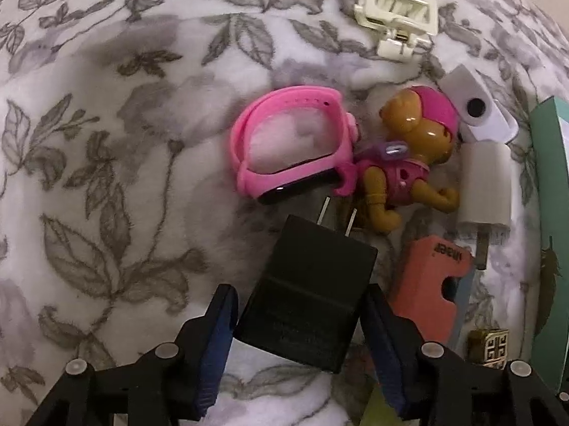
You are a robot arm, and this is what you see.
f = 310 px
**how wide would u say the pink watch at (332, 169) is**
~5.9 centimeters

**Find the distance between the pink watch at (332, 169) and the camera.**
~13.1 centimeters

**Depth reading at the floral cloth at (67, 215)?**
~12.5 centimeters

**Measure the pink watch at (332, 169) to the floral cloth at (67, 215), straight line.**
~13.0 centimeters

